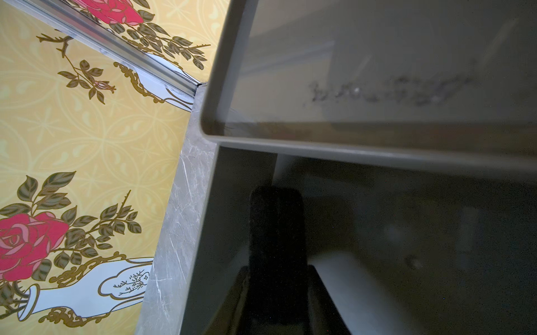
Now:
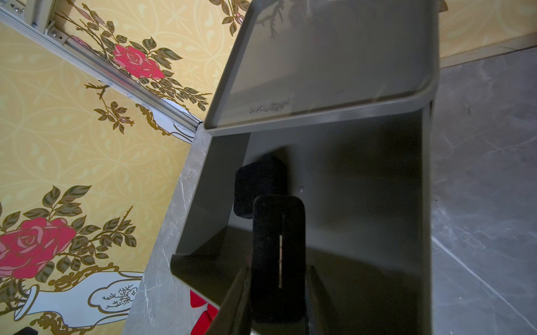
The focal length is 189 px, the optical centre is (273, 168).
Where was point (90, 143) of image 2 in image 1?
[63, 119]
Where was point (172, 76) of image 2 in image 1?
[153, 20]
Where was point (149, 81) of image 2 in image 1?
[125, 29]
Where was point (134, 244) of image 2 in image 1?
[139, 231]
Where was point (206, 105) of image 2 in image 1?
[205, 62]
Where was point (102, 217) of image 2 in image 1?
[96, 205]
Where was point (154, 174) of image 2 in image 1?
[151, 151]
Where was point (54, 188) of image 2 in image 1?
[28, 178]
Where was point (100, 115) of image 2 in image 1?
[68, 80]
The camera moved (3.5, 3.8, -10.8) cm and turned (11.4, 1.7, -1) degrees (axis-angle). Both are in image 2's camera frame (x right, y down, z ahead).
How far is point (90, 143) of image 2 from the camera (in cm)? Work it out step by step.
Same point in image 1: (63, 119)
Lens distortion: small
Corrected for the turn = (63, 119) rotated by (-11.4, -1.7, 1) degrees = (58, 153)
Shift in x = 58 - 90 = -32 px
Pixels from centre = 58 - 273 = -215 px
Depth = (focal length · move right - pixels from centre · move ahead) / shift = (189 · 3.5 - (-215) · (-10.8)) / (-32) = (661.5 - 2322) / (-32) = -1660.5 / (-32) = 51.9 cm
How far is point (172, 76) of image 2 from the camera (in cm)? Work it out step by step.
Same point in image 1: (153, 20)
Lens distortion: small, but non-square pixels can throw off triangulation
Depth by eye ≈ 52.0 cm
